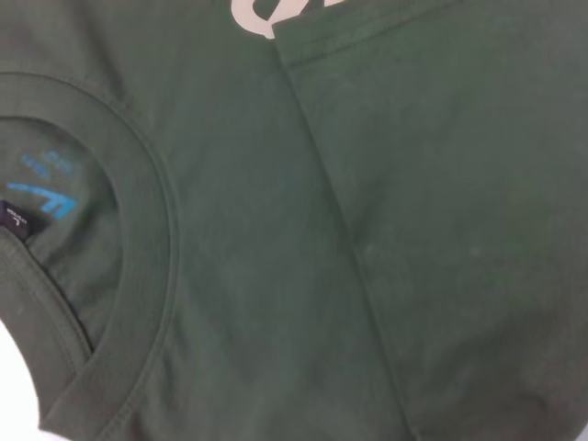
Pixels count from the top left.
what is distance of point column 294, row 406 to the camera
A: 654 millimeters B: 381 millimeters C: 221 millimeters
C
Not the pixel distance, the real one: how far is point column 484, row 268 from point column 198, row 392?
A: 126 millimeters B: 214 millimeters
A
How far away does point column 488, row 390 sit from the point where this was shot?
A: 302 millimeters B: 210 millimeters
B
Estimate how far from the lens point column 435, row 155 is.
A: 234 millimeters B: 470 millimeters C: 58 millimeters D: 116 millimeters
A
